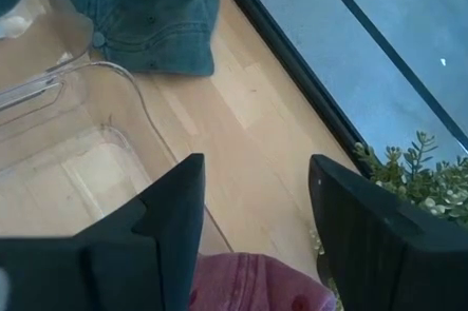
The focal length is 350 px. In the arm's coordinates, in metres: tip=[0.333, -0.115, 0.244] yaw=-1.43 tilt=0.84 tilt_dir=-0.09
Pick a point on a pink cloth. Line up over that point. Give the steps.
Pink cloth: pixel (244, 283)
Spot straight below the gripper: (169, 253)
Offset right in the image ≈ 0.022 m
Offset up in the image ≈ -0.028 m
Image right, in the arm's axes = (cos(yaw), sin(yaw)) = (cos(-1.43), sin(-1.43)) = (0.140, -0.990)
Image up, in the arm's axes = (-sin(yaw), cos(yaw)) = (0.990, 0.140)
Move = offset right × image right + offset up × image up = 0.022 × (0.140, -0.990) + (-0.028) × (0.990, 0.140) = (-0.025, -0.026) m
Goal = tip + move = (0.333, -0.115) + (-0.025, -0.026) = (0.308, -0.141) m
Distance to move = √((-0.025)² + (-0.026)²) = 0.036 m
Lined up already (within 0.02 m)? 0.036 ≥ 0.02, so no
